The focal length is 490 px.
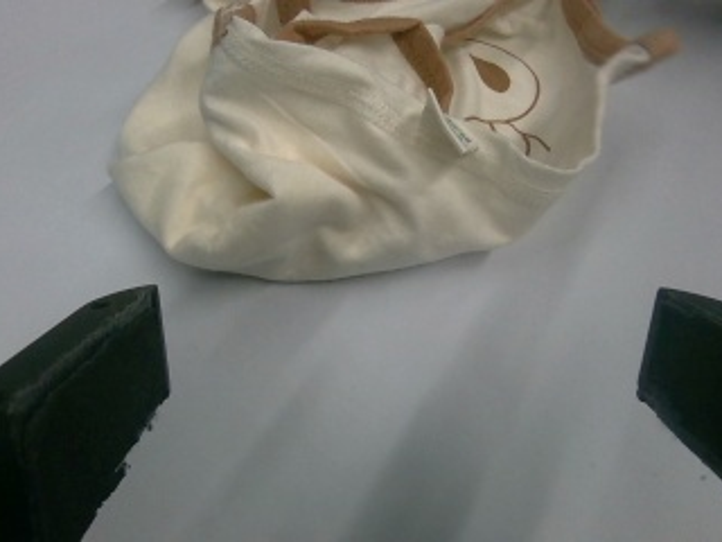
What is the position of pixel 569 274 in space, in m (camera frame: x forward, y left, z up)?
(0.173, -0.074, -0.001)

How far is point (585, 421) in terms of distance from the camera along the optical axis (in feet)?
0.476

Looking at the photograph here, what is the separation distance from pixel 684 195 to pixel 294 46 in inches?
6.72

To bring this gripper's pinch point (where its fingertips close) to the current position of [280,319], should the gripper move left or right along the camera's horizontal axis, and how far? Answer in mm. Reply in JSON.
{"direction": "left", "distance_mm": 34}

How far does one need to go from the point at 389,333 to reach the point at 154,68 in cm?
14.8

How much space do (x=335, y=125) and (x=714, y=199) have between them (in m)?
0.168

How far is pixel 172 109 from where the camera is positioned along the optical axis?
0.179m

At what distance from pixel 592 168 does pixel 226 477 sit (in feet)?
0.588

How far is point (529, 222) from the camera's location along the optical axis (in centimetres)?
15.7

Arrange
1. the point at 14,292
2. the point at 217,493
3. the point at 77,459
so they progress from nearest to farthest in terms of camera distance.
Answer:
the point at 77,459 → the point at 217,493 → the point at 14,292

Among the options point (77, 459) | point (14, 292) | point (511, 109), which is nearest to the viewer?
point (77, 459)

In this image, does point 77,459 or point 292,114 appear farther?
point 292,114

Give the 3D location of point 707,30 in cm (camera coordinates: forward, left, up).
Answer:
(27.2, -19.3, 13.4)

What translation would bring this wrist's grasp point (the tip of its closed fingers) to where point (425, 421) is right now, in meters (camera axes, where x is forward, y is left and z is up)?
(0.025, -0.009, -0.035)

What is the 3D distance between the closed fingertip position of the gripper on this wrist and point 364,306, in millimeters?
43

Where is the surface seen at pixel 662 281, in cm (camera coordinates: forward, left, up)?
(17.6, -10.9, -0.4)

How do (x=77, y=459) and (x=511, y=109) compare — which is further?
(x=511, y=109)

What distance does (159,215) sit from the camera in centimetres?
14.9

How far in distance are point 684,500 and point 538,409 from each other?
0.149 feet

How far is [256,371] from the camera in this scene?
0.461 ft

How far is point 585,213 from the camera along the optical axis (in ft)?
0.618

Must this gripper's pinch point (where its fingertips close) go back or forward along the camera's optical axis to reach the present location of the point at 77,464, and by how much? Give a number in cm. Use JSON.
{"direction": "back", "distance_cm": 5.4}

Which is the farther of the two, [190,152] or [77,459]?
[190,152]

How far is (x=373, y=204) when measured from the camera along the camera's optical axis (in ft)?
0.471

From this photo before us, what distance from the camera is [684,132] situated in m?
0.223

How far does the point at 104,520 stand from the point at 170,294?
6.2cm

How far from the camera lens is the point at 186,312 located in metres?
0.147
